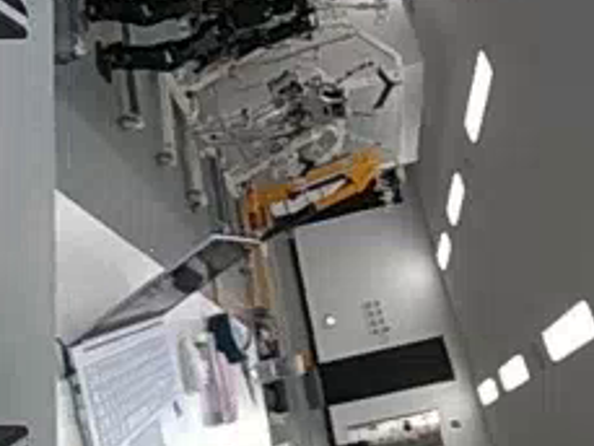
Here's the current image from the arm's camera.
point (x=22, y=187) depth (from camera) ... 0.4 meters
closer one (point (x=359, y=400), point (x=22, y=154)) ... point (x=22, y=154)
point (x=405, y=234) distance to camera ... 7.8 meters
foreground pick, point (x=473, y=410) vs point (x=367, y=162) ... point (x=367, y=162)
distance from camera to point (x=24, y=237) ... 0.4 meters
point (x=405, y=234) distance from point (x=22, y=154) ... 7.6 meters
